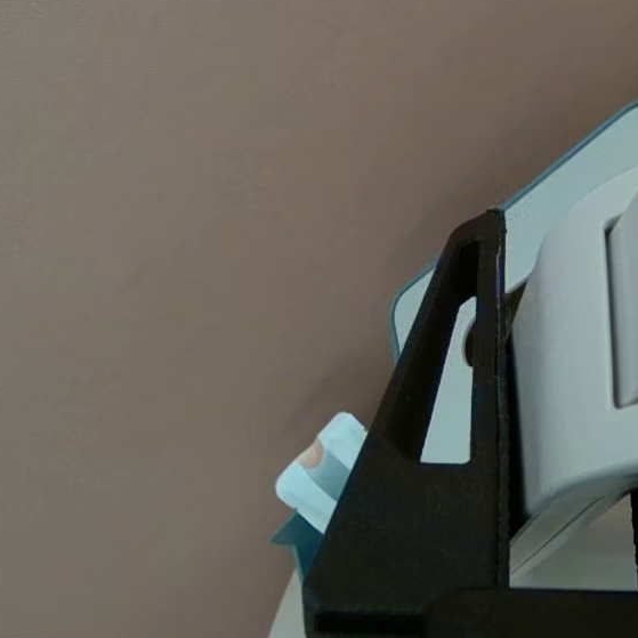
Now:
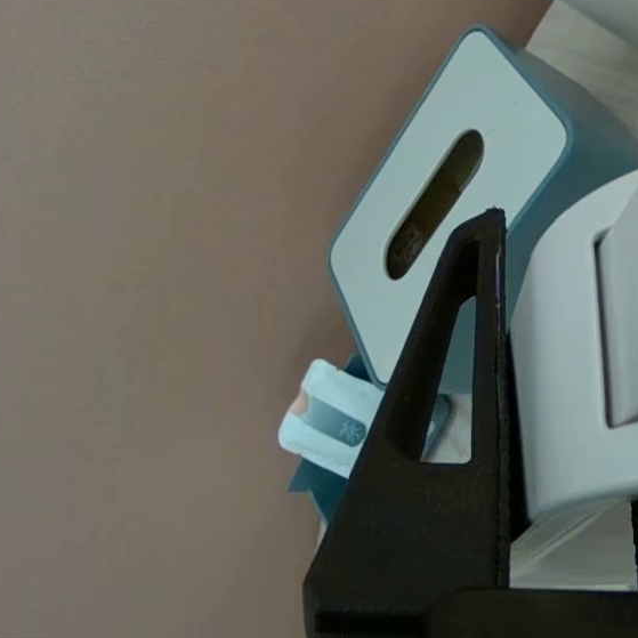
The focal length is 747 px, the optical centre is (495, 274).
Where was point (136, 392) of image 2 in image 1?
[129, 394]
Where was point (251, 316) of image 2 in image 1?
[282, 340]
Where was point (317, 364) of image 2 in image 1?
[342, 418]
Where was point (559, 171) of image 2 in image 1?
out of view
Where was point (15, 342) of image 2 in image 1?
[6, 315]
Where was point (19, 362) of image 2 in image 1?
[5, 337]
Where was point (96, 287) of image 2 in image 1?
[118, 273]
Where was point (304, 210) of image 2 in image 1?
[376, 240]
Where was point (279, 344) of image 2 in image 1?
[303, 374]
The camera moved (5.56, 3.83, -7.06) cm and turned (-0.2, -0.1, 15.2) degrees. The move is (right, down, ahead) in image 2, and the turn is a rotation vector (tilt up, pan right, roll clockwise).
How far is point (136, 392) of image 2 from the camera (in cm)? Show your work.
In image 1: (129, 394)
Lens distortion: small
With the camera's turn undone = (129, 394) rotated by (0.2, 0.1, -15.2) degrees = (175, 483)
Shift in y = 483 - 392 = 91 px
Pixels from centre = 483 - 274 = 209 px
Depth = (focal length × move down - pixels from centre × move ahead) / shift = (747 × 3.83 - 209 × (-7.06)) / 91 = (2861.01 - (-1475.54)) / 91 = 4336.55 / 91 = 47.7 cm
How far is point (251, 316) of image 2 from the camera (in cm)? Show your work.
In image 1: (282, 340)
Lens distortion: small
With the camera's turn undone = (282, 340) rotated by (0.2, 0.1, -15.2) degrees = (308, 391)
Shift in y = 391 - 316 = 75 px
Pixels from centre = 391 - 274 = 117 px
Depth = (focal length × move down - pixels from centre × move ahead) / shift = (747 × 3.83 - 117 × (-7.06)) / 75 = (2861.01 - (-826.02)) / 75 = 3687.03 / 75 = 49.2 cm
